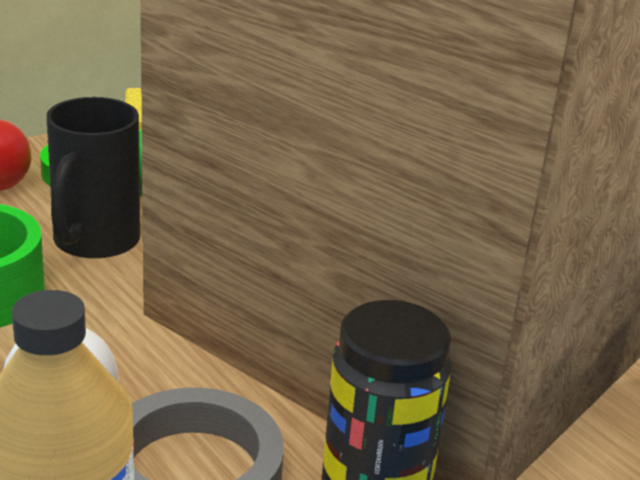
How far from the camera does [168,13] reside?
672 millimetres

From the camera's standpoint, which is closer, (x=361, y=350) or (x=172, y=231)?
(x=361, y=350)

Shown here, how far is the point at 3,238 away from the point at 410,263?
0.348m

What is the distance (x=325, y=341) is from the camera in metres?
0.688

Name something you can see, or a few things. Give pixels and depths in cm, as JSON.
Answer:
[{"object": "jar", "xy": [387, 393], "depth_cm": 57.4}]

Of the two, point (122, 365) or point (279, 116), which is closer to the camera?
point (279, 116)

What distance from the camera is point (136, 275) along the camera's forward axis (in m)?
0.843

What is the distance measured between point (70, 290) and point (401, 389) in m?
0.332

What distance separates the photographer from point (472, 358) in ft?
2.022

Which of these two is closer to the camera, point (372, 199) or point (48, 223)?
point (372, 199)

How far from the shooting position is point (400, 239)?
61.9cm

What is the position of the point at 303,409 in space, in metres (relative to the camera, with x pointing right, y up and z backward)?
(-0.011, -0.108, -0.723)

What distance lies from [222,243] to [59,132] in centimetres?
17.6

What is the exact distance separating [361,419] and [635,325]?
10.15 inches

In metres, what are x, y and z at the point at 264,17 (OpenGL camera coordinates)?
(-0.031, 0.122, -0.624)

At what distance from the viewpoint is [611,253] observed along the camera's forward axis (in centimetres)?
66.1

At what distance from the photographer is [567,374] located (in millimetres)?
682

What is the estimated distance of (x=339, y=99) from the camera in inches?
24.02
